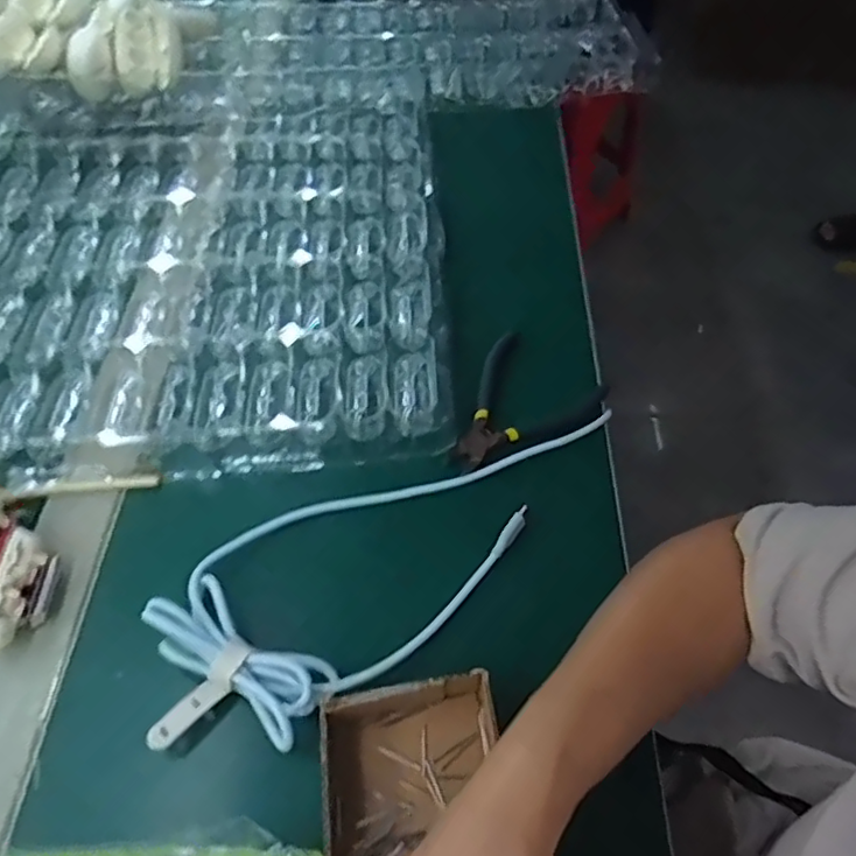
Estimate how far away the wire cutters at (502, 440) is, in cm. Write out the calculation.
Edges: (518, 339), (451, 453)
True size ≈ 9.0 cm
Size in the image = √((518 − 451)² + (453 − 339)²) = 132 px
Focal length ≈ 670 px
Depth = focal length × true size ÷ size in the image = 670 × 9.0 ÷ 132 = 45.7 cm
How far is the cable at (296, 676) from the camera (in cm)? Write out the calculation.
Edges: (162, 750), (565, 433)
True size ≈ 29.2 cm
Size in the image = √((565 − 162)² + (750 − 433)²) = 513 px
Depth = focal length × true size ÷ size in the image = 670 × 29.2 ÷ 513 = 38.1 cm
